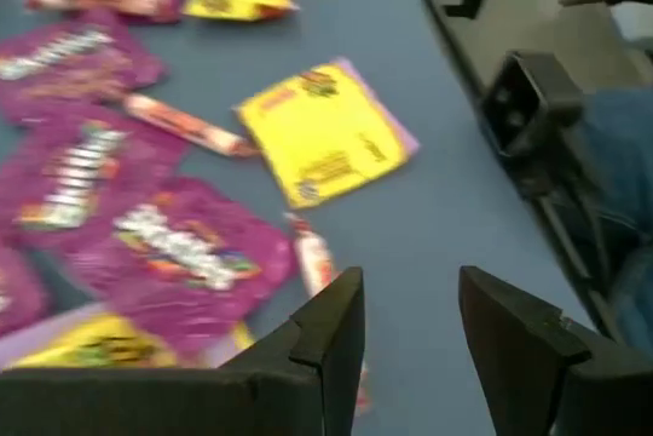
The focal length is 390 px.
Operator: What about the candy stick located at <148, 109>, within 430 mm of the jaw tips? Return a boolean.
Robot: True
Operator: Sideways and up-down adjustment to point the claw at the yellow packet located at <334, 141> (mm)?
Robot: Left 32 mm, then up 24 mm
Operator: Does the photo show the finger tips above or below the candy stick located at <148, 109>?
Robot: Below
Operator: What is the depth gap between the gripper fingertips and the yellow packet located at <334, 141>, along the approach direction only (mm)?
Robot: 121 mm
